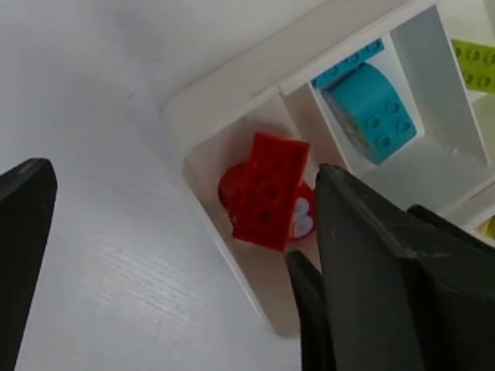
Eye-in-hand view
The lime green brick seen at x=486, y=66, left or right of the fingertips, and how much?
Right by 20.2 centimetres
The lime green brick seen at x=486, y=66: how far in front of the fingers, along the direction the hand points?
19.5 centimetres
